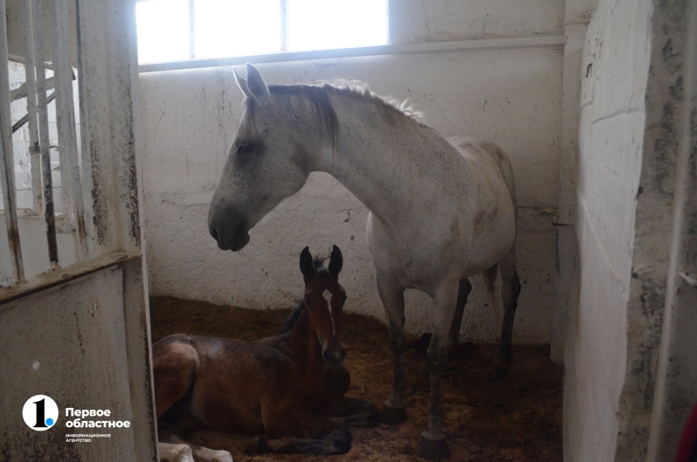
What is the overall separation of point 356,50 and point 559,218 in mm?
1878

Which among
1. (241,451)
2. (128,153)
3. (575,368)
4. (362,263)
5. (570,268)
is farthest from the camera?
(362,263)

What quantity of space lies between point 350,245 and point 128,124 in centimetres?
256

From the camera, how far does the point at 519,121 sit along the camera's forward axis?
329 cm

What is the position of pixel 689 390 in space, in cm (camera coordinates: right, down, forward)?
(58, 27, 79)

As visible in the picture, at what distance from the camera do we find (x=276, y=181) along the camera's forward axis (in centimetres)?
207

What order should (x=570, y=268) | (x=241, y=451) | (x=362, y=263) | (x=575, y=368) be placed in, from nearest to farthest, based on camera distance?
(x=575, y=368) < (x=241, y=451) < (x=570, y=268) < (x=362, y=263)

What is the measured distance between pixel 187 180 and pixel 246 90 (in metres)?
2.33

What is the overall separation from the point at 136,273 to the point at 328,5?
305 cm

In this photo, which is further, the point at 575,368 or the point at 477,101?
the point at 477,101

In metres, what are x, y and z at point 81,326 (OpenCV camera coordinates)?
(-0.66, 0.24, 1.17)

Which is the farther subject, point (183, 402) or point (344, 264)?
point (344, 264)

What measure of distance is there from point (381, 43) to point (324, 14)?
53 cm

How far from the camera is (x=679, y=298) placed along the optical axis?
0.78m

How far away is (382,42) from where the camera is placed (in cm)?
357

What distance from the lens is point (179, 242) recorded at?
427cm

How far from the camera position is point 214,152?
401cm

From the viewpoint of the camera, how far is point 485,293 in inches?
135

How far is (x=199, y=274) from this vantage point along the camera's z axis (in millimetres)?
4250

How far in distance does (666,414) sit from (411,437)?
175cm

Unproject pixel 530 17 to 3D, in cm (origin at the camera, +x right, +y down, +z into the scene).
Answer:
(123, -144, 317)

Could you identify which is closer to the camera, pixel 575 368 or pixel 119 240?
pixel 119 240

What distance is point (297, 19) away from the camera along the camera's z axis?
376 centimetres
